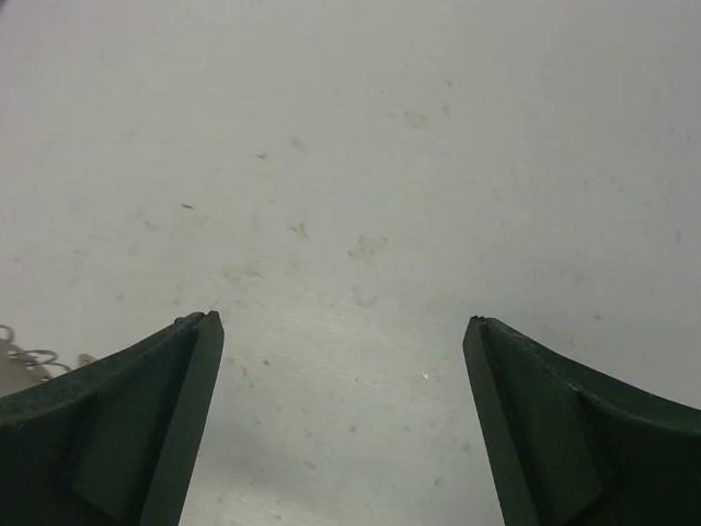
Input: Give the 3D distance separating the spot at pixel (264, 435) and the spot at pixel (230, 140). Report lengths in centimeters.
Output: 30.1
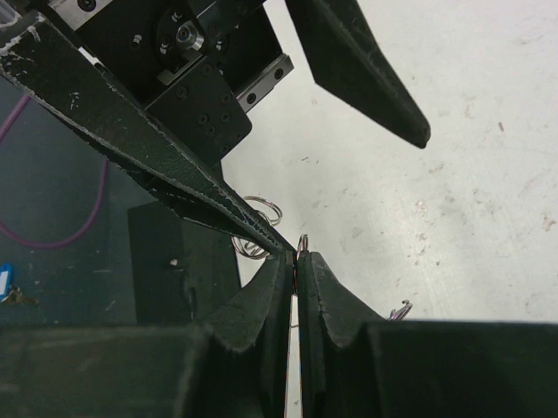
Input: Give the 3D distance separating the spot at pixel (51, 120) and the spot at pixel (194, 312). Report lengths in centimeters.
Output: 37.8
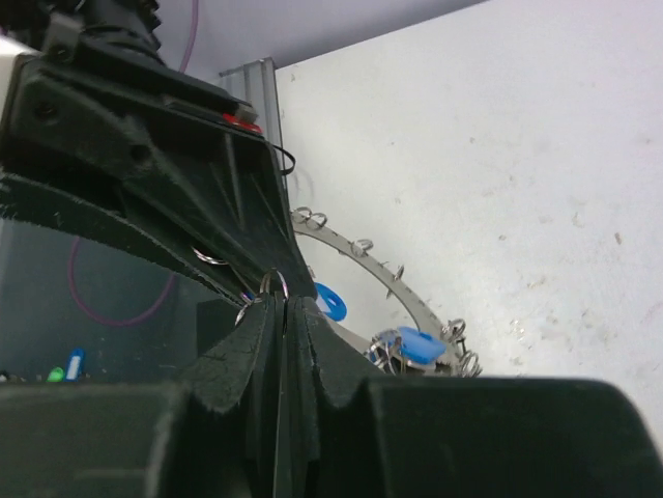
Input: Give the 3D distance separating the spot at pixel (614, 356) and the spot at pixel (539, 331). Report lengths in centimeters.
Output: 6.6
